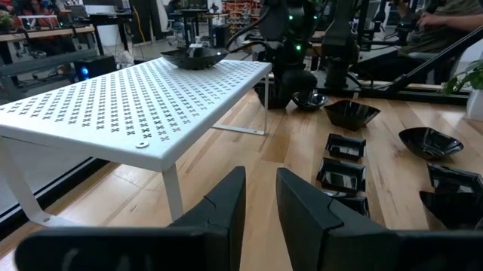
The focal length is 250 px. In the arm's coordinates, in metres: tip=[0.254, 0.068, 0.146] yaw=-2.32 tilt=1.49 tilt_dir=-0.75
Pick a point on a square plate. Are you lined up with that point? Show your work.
Square plate: pixel (346, 147)
Spot straight below the gripper: below the image
Error right in the image ~ 0.169 m
Error up in the image ~ 0.292 m
Image right, in the arm's axes = (cos(yaw), sin(yaw)) = (cos(-2.32), sin(-2.32)) = (-0.681, -0.732)
Image up, in the arm's axes = (-sin(yaw), cos(yaw)) = (0.732, -0.681)
Move = error right * image right + error up * image up = 0.169 * (-0.681, -0.732) + 0.292 * (0.732, -0.681) = (0.099, -0.323) m
Goal = tip + move = (0.254, 0.068) + (0.099, -0.323) = (0.353, -0.255) m
Distance to move = sqrt(0.099**2 + (-0.323)**2) = 0.338 m
Lined up (within 0.02 m)? 0.338 >= 0.02, so no
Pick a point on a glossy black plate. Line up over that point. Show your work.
Glossy black plate: pixel (428, 143)
Spot straight below the gripper: below the image
Error right in the image ~ 0.308 m
Error up in the image ~ 0.285 m
Image right, in the arm's axes = (cos(yaw), sin(yaw)) = (cos(-2.32), sin(-2.32)) = (-0.681, -0.732)
Image up, in the arm's axes = (-sin(yaw), cos(yaw)) = (0.732, -0.681)
Move = error right * image right + error up * image up = 0.308 * (-0.681, -0.732) + 0.285 * (0.732, -0.681) = (-0.001, -0.420) m
Goal = tip + move = (0.254, 0.068) + (-0.001, -0.420) = (0.253, -0.352) m
Distance to move = sqrt((-0.001)**2 + (-0.420)**2) = 0.420 m
Lined up to begin with (within 0.02 m)? 0.420 >= 0.02, so no
